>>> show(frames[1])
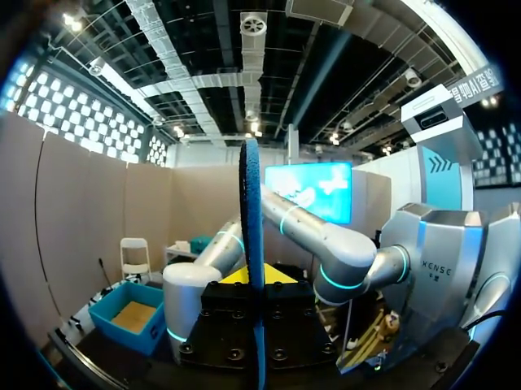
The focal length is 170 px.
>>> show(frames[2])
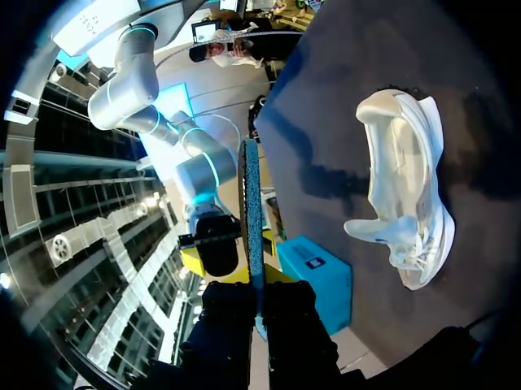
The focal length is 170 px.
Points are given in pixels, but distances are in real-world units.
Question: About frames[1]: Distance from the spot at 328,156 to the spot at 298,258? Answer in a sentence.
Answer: The estimated distance from the spot at 328,156 to the spot at 298,258 is 6.69 metres.

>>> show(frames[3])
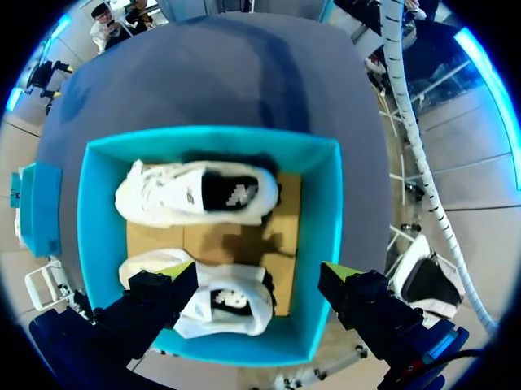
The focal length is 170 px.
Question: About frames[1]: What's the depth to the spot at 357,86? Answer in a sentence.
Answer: The distance between the lens and the spot at 357,86 is 3.71 metres.

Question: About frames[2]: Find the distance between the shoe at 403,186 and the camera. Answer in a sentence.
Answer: The distance from the camera to the shoe at 403,186 is 0.19 metres.

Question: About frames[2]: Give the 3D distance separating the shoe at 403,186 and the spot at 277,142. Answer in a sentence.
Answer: Going straight from the shoe at 403,186 to the spot at 277,142 covers 0.61 metres.

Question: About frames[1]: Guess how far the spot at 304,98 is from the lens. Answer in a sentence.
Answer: In camera coordinates, the spot at 304,98 has a depth of 4.74 metres.

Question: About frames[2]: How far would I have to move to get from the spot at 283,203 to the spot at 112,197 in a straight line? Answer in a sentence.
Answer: The real-world distance between the spot at 283,203 and the spot at 112,197 is approximately 5.47 metres.

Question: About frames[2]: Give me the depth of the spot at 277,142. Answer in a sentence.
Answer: Along the camera's viewing axis, the spot at 277,142 is 0.73 metres out.

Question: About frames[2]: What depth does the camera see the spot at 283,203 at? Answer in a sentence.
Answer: The estimated depth of the spot at 283,203 from the camera is 0.94 metres.

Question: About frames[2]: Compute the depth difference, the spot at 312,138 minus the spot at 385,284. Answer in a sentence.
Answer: The camera's distance to the spot at 312,138 is greater than its distance to the spot at 385,284 by 0.17 metres.

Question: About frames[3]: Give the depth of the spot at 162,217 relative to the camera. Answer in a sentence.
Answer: The camera is separated from the spot at 162,217 by 0.21 metres.

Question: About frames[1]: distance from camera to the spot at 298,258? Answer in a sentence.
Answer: The spot at 298,258 appears at a camera distance of 2.23 metres.

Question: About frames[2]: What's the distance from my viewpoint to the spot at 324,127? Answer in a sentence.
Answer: Seen from the camera, the spot at 324,127 lies at a depth of 0.38 metres.

